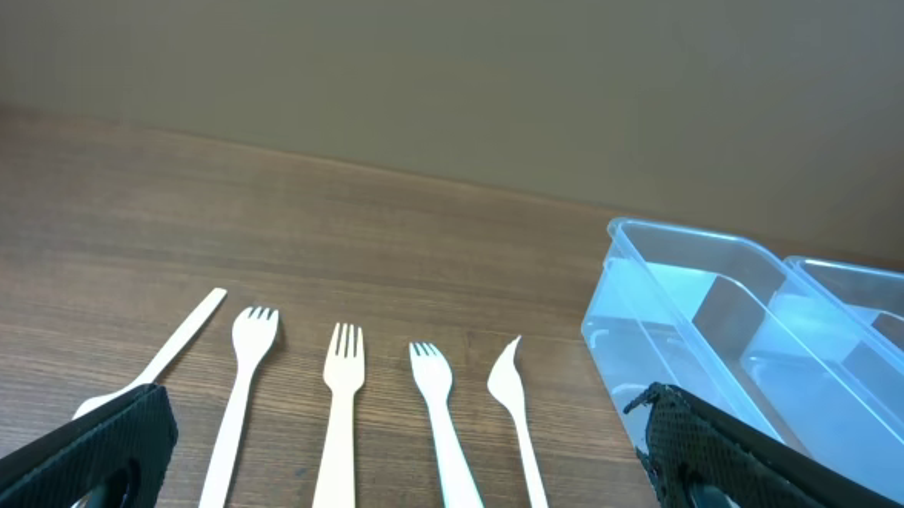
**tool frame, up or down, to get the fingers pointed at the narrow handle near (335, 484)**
down

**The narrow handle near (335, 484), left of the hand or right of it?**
left

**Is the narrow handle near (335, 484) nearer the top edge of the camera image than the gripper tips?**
no

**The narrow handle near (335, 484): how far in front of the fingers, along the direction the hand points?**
103 mm

